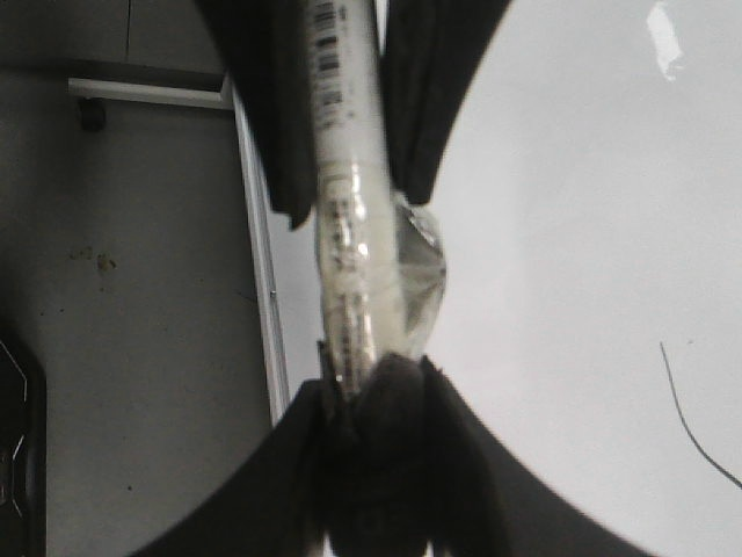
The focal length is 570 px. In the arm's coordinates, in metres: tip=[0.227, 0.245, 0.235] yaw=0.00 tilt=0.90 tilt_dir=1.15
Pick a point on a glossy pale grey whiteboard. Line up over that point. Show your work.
Glossy pale grey whiteboard: pixel (588, 197)
Going straight down, the gripper lands at: (103, 524)
Error right in the image ~ 0.167 m
Error up in the image ~ 0.140 m
Image right, in the arm's axes = (cos(yaw), sin(yaw)) = (cos(0.00), sin(0.00)) = (1.000, 0.000)
Image up, in the arm's axes = (-sin(yaw), cos(yaw)) = (0.000, 1.000)
Move = error right * image right + error up * image up = 0.167 * (1.000, 0.000) + 0.140 * (0.000, 1.000) = (0.167, 0.140) m
New position = tip + move = (0.227, 0.245) + (0.167, 0.140) = (0.394, 0.385) m
Length of the move = sqrt(0.167**2 + 0.140**2) = 0.218 m
Already lined up (within 0.02 m)? 0.218 >= 0.02, so no
